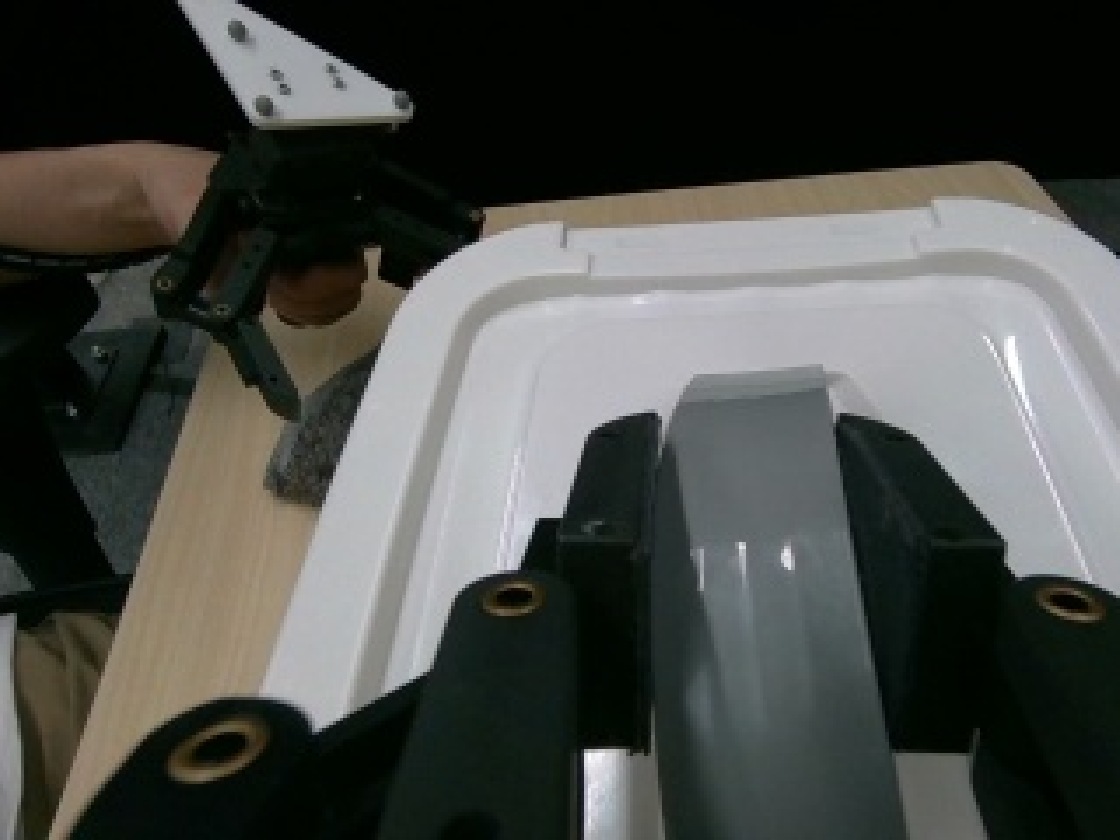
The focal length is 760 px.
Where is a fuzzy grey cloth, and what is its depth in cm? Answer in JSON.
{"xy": [344, 386], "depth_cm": 38.6}
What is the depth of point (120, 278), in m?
1.574
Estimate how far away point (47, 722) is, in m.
0.390
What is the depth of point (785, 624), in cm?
7.8
